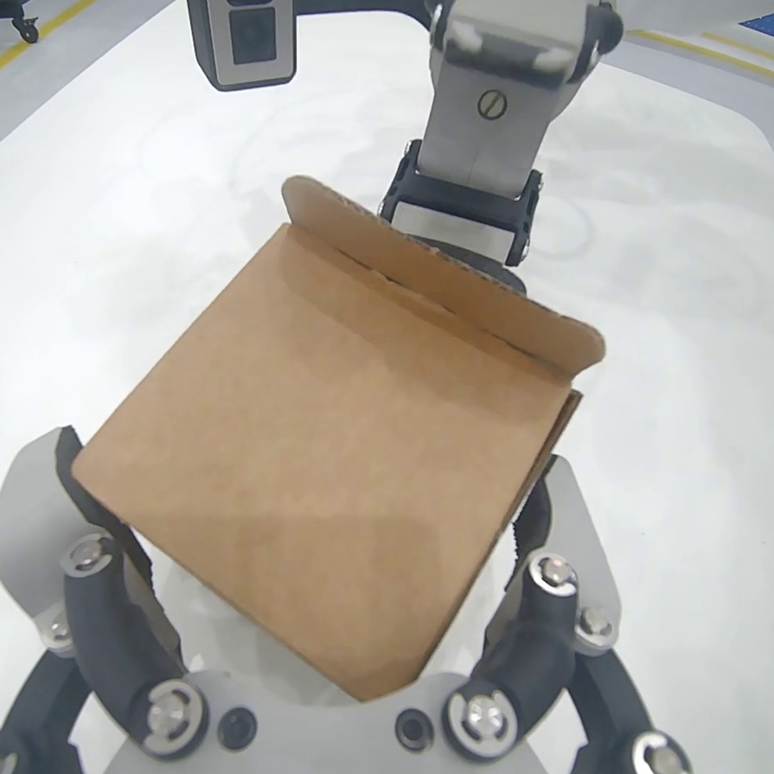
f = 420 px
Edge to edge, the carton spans 9 cm.
